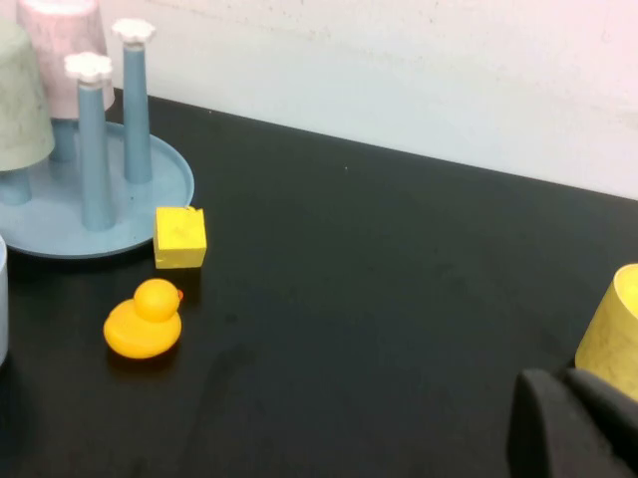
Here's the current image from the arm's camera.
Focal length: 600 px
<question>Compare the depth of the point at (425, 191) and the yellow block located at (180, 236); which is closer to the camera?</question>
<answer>yellow block located at (180, 236)</answer>
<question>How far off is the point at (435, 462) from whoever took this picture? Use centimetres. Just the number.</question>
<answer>33.4</answer>
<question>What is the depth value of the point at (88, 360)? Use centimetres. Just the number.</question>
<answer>33.7</answer>
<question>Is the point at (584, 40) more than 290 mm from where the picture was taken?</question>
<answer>yep</answer>
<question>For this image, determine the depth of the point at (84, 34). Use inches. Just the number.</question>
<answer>15.6</answer>
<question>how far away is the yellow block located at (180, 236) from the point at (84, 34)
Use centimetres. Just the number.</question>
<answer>14.8</answer>
